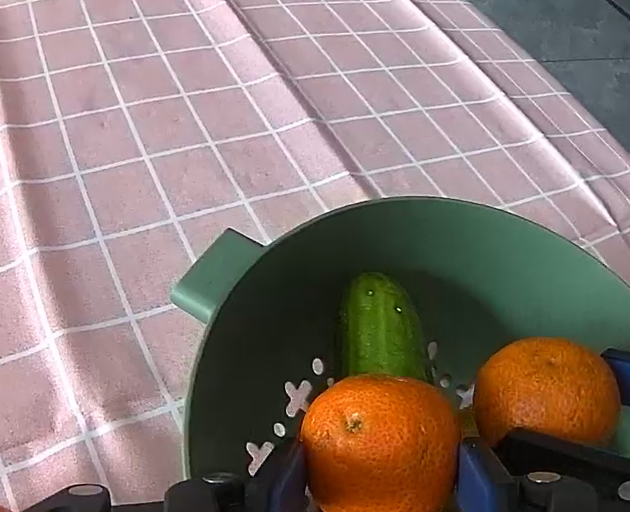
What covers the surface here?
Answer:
A pink cloth with a white grid pattern covers it.
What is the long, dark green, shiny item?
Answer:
A cucumber
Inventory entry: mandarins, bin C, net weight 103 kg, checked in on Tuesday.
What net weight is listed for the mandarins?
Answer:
The listed net weight is 103 kg.
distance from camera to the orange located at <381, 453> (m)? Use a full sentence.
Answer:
The camera is separated from the orange located at <381, 453> by 0.138m.
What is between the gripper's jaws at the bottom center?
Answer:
It is an orange citrus fruit.
